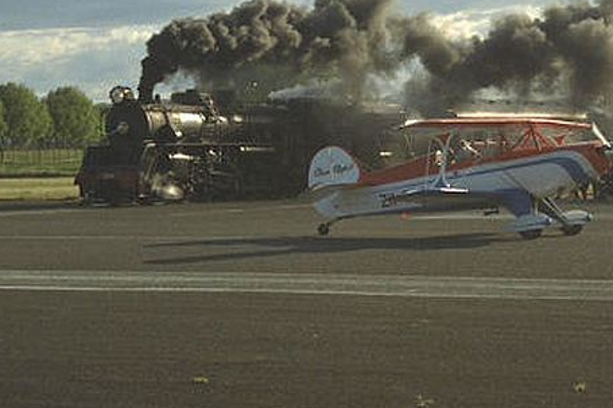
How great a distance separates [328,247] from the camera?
848 inches

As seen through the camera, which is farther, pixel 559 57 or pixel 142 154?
pixel 559 57

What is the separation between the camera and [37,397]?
30.7ft

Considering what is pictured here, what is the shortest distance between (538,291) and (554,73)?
38.0m

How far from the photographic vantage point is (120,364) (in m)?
10.6

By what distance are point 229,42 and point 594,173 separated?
27.0 metres

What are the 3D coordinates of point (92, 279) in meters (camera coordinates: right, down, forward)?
(-2.86, 1.01, 17.15)

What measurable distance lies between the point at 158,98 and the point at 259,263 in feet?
72.0

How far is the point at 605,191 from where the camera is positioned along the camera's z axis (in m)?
36.3

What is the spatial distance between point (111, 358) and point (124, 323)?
2033mm

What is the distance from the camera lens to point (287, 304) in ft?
45.8

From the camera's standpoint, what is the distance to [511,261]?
18.2m

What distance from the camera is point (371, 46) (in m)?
51.2

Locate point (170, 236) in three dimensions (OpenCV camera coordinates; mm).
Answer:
(-2649, 629, 24912)

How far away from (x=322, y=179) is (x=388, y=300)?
1073 cm

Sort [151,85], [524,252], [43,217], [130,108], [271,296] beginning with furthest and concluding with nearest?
[151,85], [130,108], [43,217], [524,252], [271,296]

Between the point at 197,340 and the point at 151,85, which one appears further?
the point at 151,85

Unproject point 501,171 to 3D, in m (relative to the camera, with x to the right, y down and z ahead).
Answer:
(3.57, -0.59, 22.94)

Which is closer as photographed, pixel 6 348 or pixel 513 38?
pixel 6 348

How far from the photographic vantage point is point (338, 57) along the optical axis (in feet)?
167

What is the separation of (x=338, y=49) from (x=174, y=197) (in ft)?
47.4

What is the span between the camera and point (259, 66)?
166 ft

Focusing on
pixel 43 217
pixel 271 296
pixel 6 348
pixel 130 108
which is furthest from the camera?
pixel 130 108
